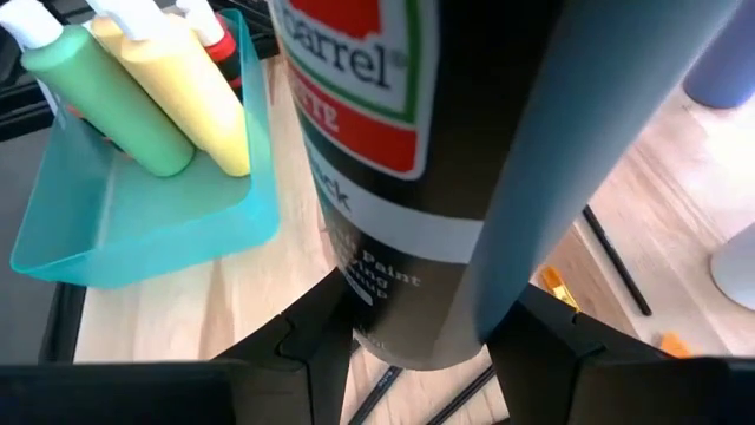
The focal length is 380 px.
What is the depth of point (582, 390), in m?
0.058
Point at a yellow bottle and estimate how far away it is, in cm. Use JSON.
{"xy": [161, 53], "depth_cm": 25.3}
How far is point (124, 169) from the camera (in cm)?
39.7
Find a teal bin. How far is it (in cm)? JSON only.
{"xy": [122, 224], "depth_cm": 36.1}
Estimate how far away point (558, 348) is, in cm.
6.4
